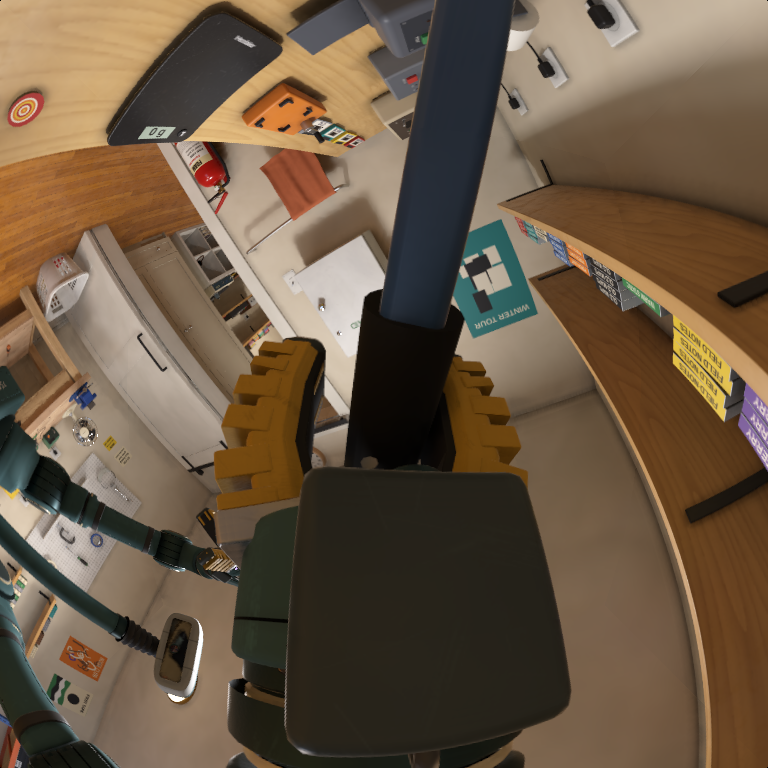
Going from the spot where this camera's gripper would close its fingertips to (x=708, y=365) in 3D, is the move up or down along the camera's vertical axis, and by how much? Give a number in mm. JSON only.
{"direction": "up", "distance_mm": 20}

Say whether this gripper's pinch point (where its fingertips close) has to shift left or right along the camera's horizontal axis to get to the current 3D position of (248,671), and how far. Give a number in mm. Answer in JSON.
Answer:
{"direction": "left", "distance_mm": 22}

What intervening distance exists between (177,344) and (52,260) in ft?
3.868

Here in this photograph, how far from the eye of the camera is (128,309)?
5.519 feet

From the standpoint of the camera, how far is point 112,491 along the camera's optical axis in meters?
1.969

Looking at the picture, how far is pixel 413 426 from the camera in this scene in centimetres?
10.1

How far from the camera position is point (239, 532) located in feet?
0.208

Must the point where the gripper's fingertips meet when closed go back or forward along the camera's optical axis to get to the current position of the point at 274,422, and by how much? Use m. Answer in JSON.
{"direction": "back", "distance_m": 0.040}

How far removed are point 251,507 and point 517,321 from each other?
60.96 inches

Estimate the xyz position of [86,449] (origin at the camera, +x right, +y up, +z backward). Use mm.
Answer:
(-2478, -546, -1883)

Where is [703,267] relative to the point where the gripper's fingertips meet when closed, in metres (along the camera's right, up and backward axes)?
(0.299, 0.110, -0.053)

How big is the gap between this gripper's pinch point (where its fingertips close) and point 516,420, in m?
1.762

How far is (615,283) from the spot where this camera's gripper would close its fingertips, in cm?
45.6

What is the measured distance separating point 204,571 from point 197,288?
3.072m

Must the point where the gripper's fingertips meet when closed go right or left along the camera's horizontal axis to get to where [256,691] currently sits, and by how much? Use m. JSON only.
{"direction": "left", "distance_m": 0.020}

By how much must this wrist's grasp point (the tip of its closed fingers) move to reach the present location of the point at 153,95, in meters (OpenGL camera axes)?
(-0.263, 0.339, -0.073)

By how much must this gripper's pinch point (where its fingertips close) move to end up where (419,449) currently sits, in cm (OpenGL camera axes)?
(1.8, -2.0, 1.7)

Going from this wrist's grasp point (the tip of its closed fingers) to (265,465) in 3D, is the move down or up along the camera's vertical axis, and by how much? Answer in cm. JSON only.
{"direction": "down", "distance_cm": 1.8}

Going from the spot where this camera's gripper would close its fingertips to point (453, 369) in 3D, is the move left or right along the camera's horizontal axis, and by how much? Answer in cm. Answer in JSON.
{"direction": "right", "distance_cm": 3.1}

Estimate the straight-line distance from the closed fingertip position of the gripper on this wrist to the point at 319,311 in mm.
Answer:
1357
